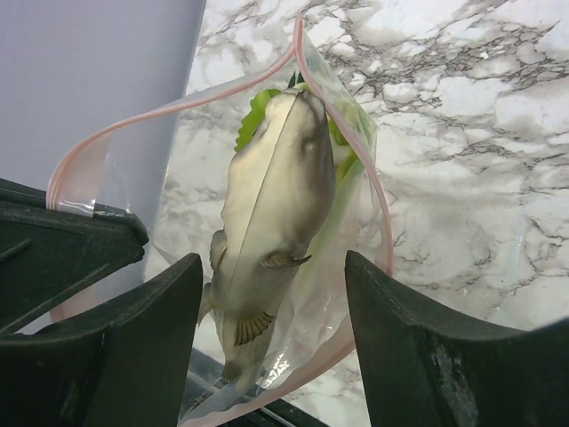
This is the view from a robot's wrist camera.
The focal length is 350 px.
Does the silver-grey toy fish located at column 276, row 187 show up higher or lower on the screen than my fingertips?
The silver-grey toy fish located at column 276, row 187 is higher in the image.
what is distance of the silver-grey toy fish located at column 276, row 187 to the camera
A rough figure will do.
The silver-grey toy fish located at column 276, row 187 has a depth from the camera of 14 centimetres.
